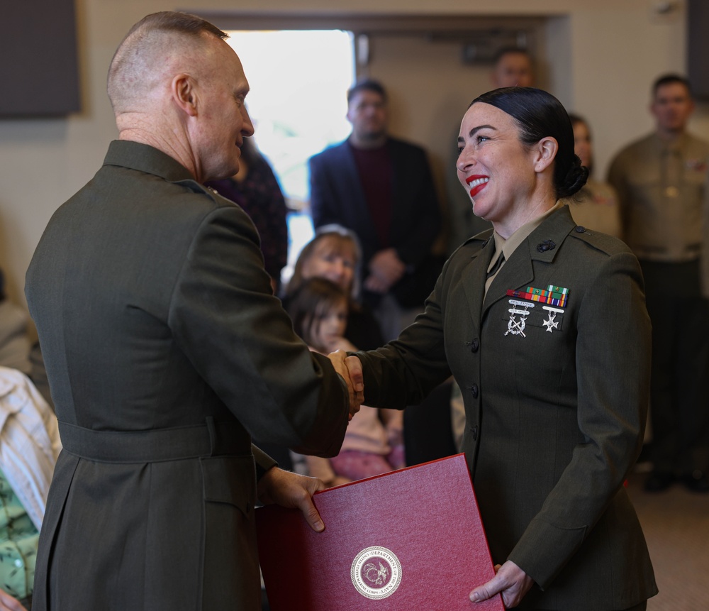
Judging by the image, how wide do you think the young child at [369, 422] is? I need it in m. A rough figure will do. Answer in JSON. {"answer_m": 0.4}
I'm wondering whether the uniform belt at [157, 443] is less wide than 0.1 m. Answer in JSON. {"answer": true}
what is distance between the uniform belt at [157, 443] and the young child at [369, 422]
I need it in m. A rough figure will do. Answer in JSON. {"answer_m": 2.1}
